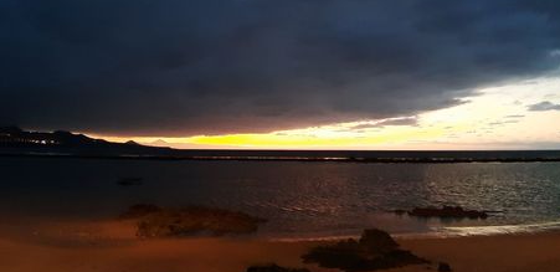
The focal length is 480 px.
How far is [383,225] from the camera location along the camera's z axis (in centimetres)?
2760

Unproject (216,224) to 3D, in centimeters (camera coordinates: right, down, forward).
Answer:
(-332, 462, 2510)

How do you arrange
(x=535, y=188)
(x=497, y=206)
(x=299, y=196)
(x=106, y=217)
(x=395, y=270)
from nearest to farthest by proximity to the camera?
1. (x=395, y=270)
2. (x=106, y=217)
3. (x=497, y=206)
4. (x=299, y=196)
5. (x=535, y=188)

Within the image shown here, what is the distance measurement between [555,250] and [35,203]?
35.6 m

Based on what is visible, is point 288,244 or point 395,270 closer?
point 395,270

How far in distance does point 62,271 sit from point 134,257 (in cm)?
286

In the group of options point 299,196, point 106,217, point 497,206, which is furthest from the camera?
point 299,196

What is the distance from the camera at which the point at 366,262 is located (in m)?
15.4

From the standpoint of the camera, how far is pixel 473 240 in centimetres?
2152

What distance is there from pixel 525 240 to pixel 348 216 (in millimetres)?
11845

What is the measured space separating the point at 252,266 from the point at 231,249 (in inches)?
182

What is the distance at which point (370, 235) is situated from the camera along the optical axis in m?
17.7

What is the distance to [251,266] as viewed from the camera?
14.8 m

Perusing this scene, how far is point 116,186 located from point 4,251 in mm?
38021

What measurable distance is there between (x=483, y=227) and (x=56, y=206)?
29.2 metres

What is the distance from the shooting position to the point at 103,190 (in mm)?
50042

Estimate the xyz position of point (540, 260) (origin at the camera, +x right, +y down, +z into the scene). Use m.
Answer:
(8.91, 4.25, 16.55)

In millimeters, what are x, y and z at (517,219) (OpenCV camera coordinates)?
(14957, 5250, 30485)

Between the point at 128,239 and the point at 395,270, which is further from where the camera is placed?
the point at 128,239

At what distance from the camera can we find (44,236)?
22.7m

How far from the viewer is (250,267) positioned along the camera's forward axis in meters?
14.6

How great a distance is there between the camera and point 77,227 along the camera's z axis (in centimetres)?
2545

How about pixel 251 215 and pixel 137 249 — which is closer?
pixel 137 249
